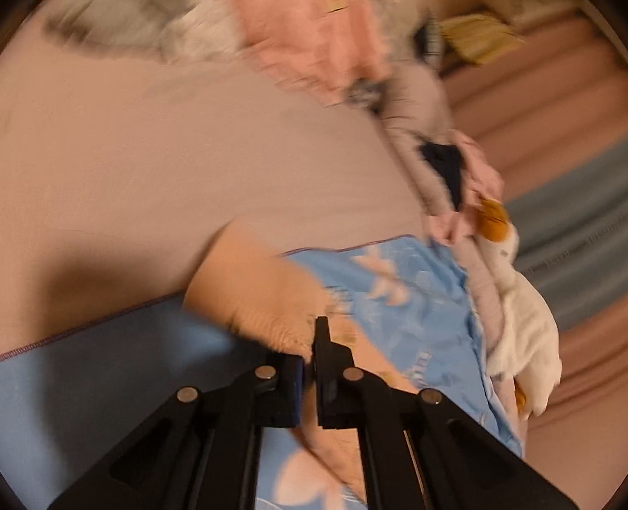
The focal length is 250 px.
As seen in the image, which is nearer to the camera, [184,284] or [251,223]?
[184,284]

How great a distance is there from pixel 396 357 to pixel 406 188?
1.345 ft

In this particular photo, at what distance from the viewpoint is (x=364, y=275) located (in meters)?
0.247

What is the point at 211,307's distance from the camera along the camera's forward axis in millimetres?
119

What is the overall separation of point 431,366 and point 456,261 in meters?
0.352

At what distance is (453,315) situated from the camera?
40.6 cm

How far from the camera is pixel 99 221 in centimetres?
10.1

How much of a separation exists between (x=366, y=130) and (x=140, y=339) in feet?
1.897

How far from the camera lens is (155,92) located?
0.156m

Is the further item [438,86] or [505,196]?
[505,196]

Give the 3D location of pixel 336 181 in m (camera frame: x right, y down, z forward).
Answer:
(0.028, -0.093, 0.306)

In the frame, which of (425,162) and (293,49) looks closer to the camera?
(293,49)

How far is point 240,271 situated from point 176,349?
0.058 m

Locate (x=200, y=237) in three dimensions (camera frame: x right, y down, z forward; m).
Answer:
(-0.072, -0.011, 0.147)

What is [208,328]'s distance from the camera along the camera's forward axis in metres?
0.128

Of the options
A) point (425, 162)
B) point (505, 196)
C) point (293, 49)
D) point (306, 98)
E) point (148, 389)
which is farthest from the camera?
point (505, 196)

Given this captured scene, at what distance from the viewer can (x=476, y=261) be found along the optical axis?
0.554m

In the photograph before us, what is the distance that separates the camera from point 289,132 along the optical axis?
0.280 m

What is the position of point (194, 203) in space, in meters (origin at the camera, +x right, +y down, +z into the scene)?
(-0.080, -0.035, 0.153)

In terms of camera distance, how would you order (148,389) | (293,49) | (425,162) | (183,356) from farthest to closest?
(425,162) → (293,49) → (183,356) → (148,389)

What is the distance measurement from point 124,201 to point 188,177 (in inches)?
2.05

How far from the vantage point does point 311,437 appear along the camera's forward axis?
0.114m

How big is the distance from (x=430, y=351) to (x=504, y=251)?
44.0 centimetres
